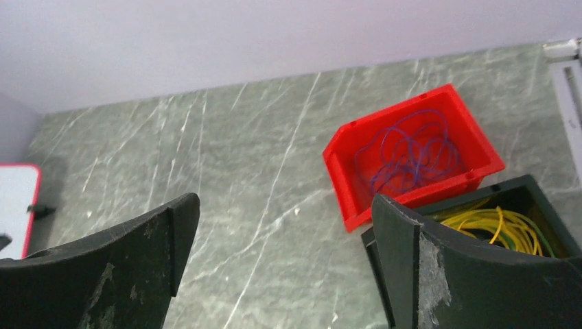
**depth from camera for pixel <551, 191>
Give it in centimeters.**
34.1 cm

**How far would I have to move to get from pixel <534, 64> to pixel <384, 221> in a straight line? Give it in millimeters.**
437 mm

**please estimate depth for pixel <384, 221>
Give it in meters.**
0.125 m

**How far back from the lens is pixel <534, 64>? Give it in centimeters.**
40.7 cm

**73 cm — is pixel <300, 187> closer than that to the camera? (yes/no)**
yes

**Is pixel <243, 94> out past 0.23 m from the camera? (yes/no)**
yes

